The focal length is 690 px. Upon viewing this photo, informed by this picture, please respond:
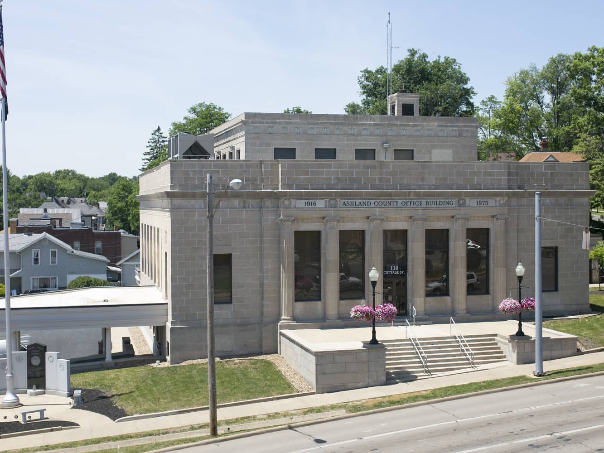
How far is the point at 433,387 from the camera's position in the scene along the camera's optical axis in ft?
91.0

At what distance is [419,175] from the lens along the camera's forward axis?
35.8 m

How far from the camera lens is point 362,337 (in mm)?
32363

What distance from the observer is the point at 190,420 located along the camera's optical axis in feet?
84.4

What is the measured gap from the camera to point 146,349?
39343 mm

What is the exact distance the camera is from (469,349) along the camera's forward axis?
31943 mm

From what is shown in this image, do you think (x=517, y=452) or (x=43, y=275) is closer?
(x=517, y=452)

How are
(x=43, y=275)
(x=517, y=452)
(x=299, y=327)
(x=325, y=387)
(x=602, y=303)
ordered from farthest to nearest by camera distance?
1. (x=43, y=275)
2. (x=602, y=303)
3. (x=299, y=327)
4. (x=325, y=387)
5. (x=517, y=452)

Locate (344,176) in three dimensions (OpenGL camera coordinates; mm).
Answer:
(2131, 2510, -34974)

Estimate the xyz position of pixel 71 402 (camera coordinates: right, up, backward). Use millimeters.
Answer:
(-9521, -7283, -29051)

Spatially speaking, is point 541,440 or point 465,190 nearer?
point 541,440

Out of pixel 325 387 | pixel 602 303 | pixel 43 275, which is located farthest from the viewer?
pixel 43 275

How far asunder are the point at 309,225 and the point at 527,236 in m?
12.0

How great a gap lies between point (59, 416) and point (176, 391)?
14.9ft

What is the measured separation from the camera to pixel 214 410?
74.7 ft

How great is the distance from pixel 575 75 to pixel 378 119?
12080 millimetres

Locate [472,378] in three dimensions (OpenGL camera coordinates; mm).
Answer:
(7063, -6280, -28689)

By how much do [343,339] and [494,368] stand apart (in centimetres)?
681

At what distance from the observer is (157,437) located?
23521mm

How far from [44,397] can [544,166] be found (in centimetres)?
2752

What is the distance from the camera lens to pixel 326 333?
33429 millimetres

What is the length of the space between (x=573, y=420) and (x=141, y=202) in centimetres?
3285
